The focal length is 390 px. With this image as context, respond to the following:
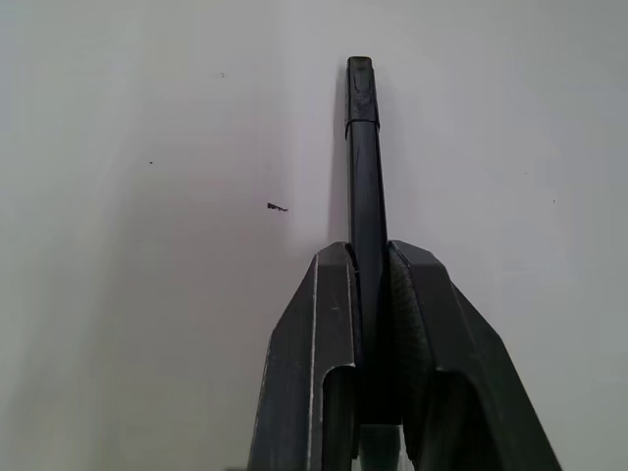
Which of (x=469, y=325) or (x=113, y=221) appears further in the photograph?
(x=113, y=221)

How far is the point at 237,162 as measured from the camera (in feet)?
0.403

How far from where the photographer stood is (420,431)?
0.063 meters

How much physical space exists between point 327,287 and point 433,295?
1.9 centimetres

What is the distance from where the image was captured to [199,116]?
0.129 m

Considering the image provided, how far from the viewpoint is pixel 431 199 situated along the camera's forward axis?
119 mm

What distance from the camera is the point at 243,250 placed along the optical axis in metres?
0.112

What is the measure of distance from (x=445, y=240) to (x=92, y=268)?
101 mm

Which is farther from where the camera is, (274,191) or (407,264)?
(274,191)

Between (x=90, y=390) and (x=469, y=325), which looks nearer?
(x=469, y=325)

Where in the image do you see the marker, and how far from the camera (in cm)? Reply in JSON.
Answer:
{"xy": [362, 167], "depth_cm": 10.2}

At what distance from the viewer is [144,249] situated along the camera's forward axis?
0.111m

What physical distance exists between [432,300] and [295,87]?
0.317 ft

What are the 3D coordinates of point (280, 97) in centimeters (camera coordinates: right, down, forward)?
(-1.0, -4.7, 13.3)

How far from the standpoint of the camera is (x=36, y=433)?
3.57 inches

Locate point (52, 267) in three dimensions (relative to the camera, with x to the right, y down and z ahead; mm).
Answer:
(-72, 9, 107)

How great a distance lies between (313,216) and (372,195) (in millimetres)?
24

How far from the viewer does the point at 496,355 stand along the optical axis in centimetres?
6.1
